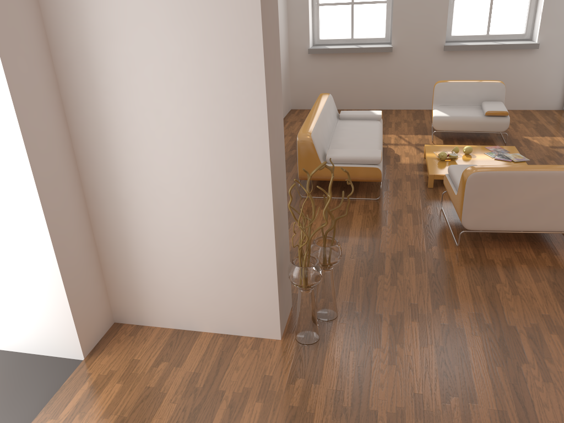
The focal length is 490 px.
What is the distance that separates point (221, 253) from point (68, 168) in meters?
0.96

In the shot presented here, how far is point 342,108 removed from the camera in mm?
8263

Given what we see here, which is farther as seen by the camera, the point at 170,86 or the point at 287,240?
the point at 287,240

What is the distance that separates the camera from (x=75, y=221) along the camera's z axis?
2.75 metres

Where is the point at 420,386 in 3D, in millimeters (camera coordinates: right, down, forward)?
(732, 924, 2580)

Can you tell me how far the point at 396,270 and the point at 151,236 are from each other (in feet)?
5.94

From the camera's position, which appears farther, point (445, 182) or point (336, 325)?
point (445, 182)

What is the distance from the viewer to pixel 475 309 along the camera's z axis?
3.15 metres

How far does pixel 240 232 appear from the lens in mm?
2707

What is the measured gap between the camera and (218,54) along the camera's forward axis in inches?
91.2

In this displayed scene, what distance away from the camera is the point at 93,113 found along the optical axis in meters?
2.59

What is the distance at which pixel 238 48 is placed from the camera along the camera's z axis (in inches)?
89.8

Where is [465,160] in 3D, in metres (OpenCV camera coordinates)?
(1.97, -0.56, 5.27)

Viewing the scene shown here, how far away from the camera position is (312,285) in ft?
8.89

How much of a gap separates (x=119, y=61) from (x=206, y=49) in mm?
467

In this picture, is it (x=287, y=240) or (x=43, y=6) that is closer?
(x=43, y=6)

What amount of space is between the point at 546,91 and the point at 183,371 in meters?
7.15

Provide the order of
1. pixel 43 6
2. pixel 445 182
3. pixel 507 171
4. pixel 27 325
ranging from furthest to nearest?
pixel 445 182 > pixel 507 171 > pixel 27 325 > pixel 43 6

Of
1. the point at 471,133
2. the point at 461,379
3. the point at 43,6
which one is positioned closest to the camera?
the point at 43,6

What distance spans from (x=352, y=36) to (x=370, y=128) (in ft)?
9.74

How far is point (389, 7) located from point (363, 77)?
3.70 ft

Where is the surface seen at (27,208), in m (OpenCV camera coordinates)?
(-1.31, -0.02, 2.51)

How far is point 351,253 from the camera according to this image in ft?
12.7
